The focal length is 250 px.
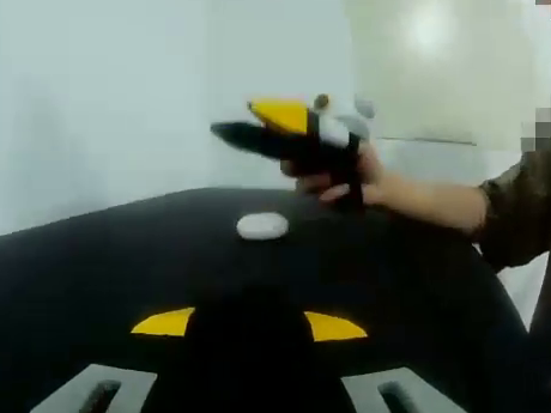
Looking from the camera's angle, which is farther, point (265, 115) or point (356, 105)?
point (356, 105)

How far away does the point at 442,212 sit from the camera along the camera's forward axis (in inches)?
10.65

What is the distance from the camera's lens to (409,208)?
0.929 feet

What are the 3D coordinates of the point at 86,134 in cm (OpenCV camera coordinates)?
(-41.9, -15.9, 43.6)

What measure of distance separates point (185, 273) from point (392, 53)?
677 millimetres

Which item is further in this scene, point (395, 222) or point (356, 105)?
point (395, 222)

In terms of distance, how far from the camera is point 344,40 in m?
0.565

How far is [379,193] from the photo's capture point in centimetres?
28.9

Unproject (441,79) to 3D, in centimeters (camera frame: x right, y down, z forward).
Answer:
(43.7, -31.3, 48.7)

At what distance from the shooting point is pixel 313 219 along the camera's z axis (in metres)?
0.407

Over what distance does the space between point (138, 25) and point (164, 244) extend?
24.28 inches

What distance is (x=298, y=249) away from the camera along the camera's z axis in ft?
0.922

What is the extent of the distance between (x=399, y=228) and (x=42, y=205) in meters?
0.662

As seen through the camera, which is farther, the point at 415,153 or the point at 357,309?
the point at 415,153

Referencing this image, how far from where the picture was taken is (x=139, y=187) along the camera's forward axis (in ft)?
1.926

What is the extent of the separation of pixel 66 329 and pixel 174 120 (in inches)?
25.77

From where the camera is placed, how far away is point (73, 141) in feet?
1.342

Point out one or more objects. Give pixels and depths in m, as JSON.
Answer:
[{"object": "white charging case", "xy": [262, 225], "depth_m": 0.307}, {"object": "black table", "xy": [74, 273], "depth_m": 0.191}]
